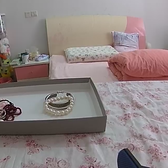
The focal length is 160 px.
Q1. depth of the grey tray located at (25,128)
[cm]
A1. approximately 26.8 cm

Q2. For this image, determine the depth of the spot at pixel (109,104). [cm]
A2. approximately 39.3 cm

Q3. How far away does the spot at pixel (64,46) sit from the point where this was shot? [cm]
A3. approximately 224.0 cm

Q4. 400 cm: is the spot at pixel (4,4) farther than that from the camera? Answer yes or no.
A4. no

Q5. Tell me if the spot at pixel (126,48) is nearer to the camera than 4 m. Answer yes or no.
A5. yes

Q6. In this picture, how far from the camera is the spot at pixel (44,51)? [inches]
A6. approximately 90.6 in

